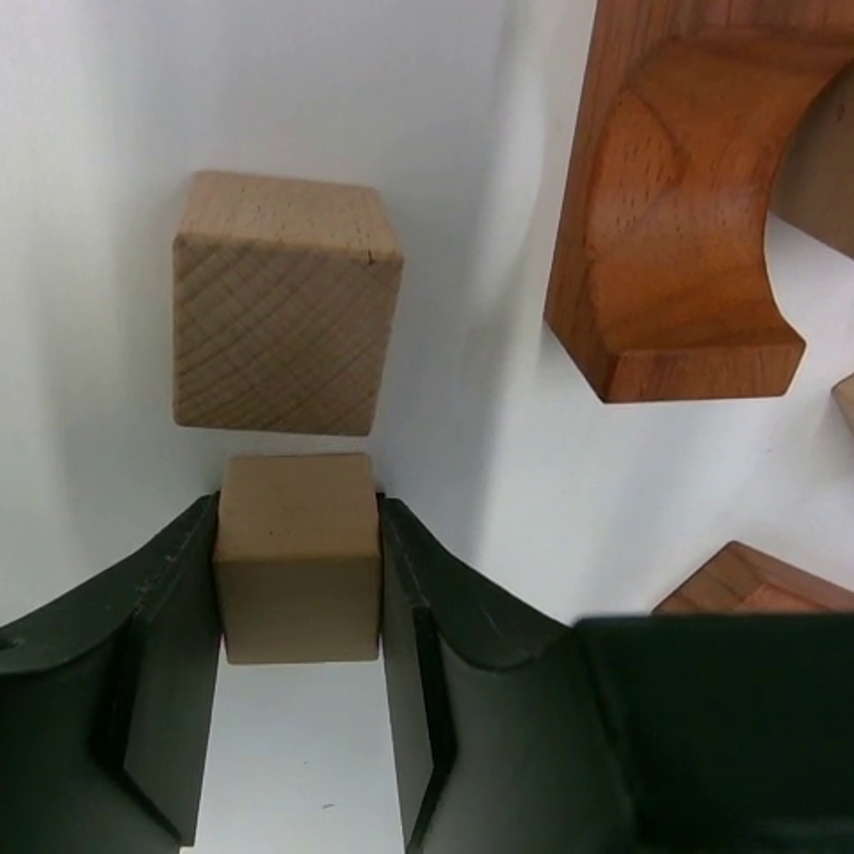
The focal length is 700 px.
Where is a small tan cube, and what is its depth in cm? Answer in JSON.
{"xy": [298, 555], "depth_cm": 12.3}
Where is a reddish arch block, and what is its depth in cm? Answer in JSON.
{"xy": [682, 196], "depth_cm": 10.6}
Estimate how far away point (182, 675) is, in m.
0.101
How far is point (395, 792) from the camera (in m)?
0.225
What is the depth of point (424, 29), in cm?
10.1
